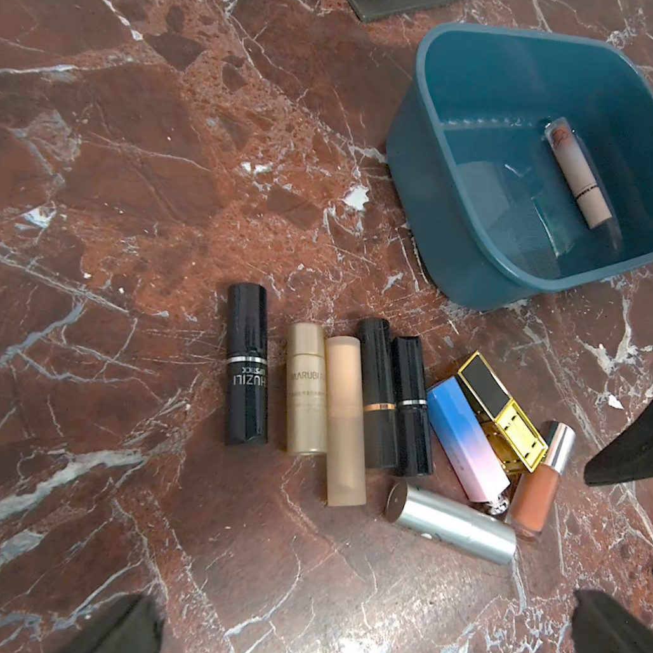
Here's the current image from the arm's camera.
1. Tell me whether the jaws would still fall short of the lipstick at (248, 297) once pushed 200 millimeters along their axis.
no
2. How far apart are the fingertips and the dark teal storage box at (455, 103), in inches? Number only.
13.1
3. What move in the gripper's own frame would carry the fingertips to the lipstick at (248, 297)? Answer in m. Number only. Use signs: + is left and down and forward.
[0.057, -0.022, 0.145]
